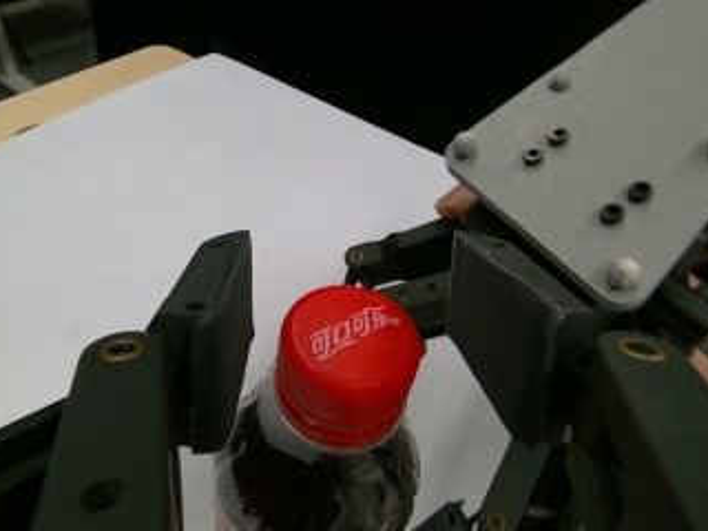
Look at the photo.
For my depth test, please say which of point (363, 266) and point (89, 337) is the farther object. point (89, 337)
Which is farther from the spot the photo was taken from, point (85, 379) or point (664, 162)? point (664, 162)
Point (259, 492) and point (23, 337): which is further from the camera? point (23, 337)
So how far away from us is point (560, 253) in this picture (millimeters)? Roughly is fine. 108 mm
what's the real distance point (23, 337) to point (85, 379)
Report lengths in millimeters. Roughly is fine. 295 mm
